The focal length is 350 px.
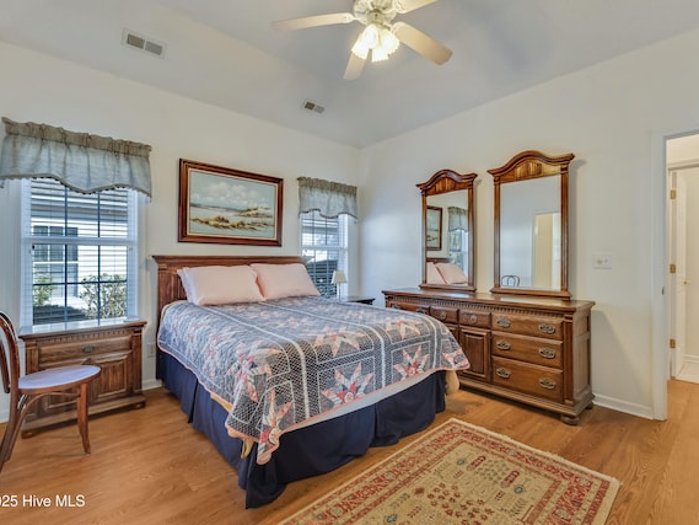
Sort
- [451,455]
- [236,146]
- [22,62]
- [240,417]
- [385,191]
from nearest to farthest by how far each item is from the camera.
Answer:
1. [240,417]
2. [451,455]
3. [22,62]
4. [236,146]
5. [385,191]

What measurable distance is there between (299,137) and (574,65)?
9.62 feet

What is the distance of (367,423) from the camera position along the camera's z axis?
2.16m

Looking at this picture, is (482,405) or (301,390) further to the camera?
(482,405)

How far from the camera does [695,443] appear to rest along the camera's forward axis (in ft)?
7.10

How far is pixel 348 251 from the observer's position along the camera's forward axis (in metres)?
4.96

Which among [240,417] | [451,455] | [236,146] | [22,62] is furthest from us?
[236,146]

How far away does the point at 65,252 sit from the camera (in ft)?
9.91

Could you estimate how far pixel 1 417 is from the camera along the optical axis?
2.71m

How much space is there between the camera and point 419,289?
3.99 metres

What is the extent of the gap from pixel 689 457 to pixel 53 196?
4.81 metres

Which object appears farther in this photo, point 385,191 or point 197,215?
point 385,191

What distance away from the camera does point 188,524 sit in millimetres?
1637

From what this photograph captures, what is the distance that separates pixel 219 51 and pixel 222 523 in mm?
3404

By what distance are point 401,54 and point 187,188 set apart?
2.38 metres

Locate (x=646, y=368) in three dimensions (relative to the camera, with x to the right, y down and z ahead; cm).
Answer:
(226, 80, 258)

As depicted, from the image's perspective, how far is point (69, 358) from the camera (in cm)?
262

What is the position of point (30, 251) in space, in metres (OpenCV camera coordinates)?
(-2.47, -0.09, 2.87)

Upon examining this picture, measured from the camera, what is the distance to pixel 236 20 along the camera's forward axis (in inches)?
110

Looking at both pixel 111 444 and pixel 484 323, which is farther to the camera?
pixel 484 323

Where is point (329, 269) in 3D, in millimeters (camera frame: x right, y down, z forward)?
(-255, 100, 4811)

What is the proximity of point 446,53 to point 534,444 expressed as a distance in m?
2.55

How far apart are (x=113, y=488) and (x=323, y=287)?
122 inches
